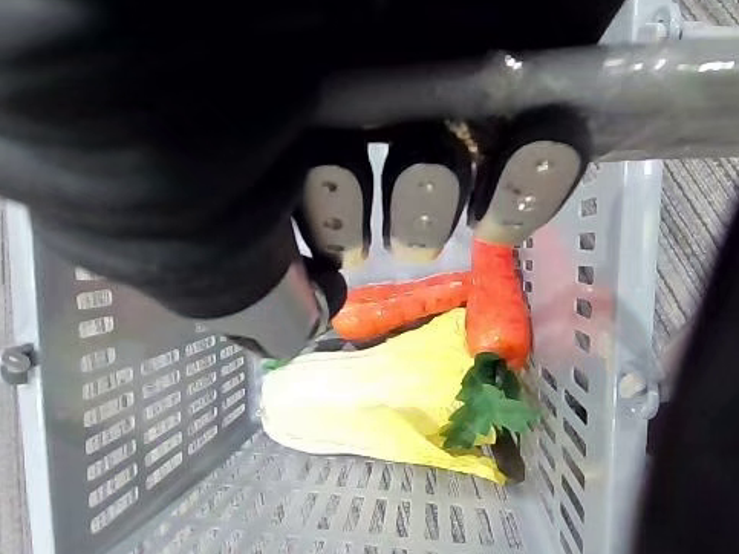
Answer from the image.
| range to the basket handle at 695,78 | 7 centimetres |
| measured depth of point 647,534 | 17 centimetres |
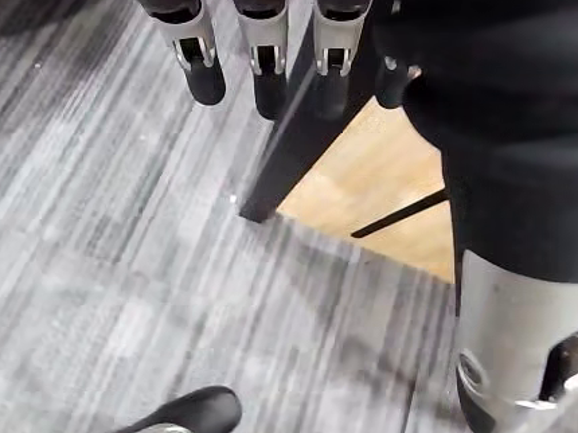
| range to point 383,24 | 7 centimetres |
| measured depth of point 551,355 | 11 centimetres |
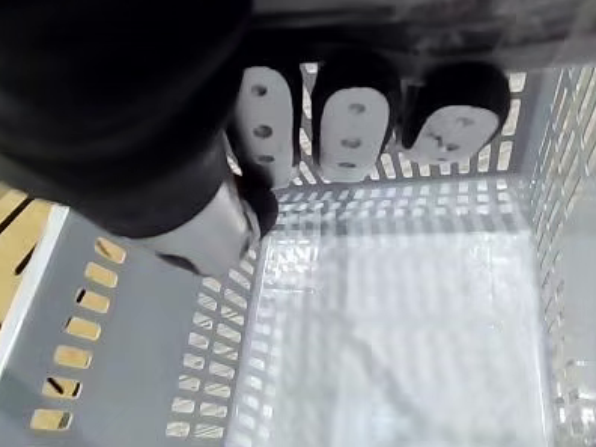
| range to the empty basket at 133,364 | 26 centimetres |
| measured depth of point 167,267 | 28 centimetres |
